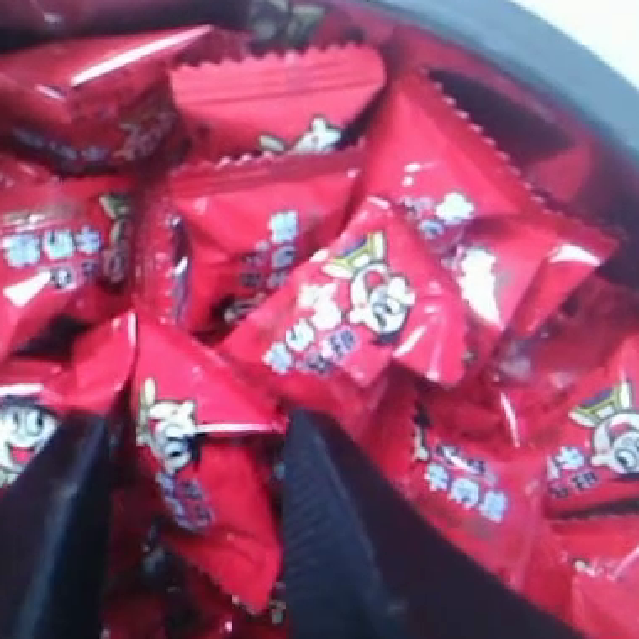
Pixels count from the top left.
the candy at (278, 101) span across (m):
0.013
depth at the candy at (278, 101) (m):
0.111
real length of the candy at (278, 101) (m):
0.027
